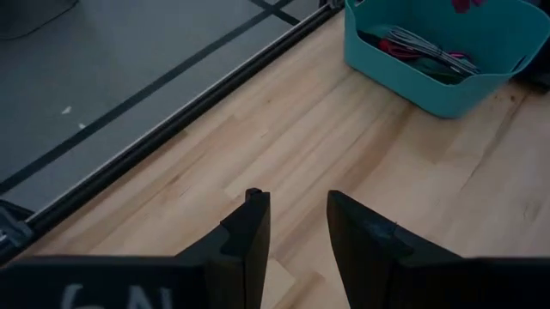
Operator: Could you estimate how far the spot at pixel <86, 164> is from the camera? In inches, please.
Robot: The spot at pixel <86, 164> sits about 56.8 in away.
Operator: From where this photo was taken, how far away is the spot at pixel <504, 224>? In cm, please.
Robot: That's 37.5 cm.
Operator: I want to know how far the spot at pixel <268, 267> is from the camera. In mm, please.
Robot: 355 mm or so.
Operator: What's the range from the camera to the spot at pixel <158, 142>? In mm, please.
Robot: The spot at pixel <158, 142> sits about 446 mm away.
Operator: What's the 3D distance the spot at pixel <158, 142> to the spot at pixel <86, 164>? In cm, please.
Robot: roughly 128.2 cm
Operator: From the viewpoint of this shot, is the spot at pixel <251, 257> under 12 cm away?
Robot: yes
